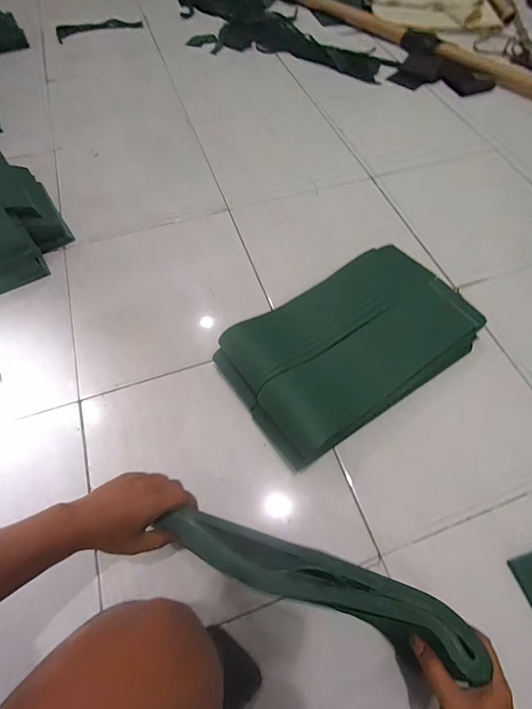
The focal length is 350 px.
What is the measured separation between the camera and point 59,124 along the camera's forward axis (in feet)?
3.429

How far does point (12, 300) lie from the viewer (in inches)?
28.55

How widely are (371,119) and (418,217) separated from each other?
40.0 cm

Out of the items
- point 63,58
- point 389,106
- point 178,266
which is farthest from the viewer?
point 63,58

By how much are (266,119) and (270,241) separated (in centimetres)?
50.2

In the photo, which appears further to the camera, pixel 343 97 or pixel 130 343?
pixel 343 97

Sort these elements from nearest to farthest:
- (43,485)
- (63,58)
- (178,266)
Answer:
(43,485) → (178,266) → (63,58)

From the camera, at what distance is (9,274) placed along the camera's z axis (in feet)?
2.385

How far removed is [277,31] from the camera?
129.6 centimetres

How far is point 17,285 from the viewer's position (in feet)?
2.449

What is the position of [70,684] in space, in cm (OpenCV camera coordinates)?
(-9.3, 15.8, 16.7)

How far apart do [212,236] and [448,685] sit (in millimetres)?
838

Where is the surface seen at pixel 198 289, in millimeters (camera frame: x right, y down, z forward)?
(-146, -140, 748)

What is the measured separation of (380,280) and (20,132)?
1133 millimetres

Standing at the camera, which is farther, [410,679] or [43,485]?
[43,485]

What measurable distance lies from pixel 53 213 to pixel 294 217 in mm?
573

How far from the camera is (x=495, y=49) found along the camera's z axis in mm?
1224

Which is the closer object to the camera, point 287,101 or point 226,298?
point 226,298

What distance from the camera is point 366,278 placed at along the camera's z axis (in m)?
0.655

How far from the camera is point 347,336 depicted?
1.940ft

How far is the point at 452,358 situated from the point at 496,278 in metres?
0.254

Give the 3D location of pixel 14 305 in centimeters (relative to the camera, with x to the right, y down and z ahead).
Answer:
(-51.8, -10.1, 71.7)

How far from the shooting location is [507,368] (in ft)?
2.183
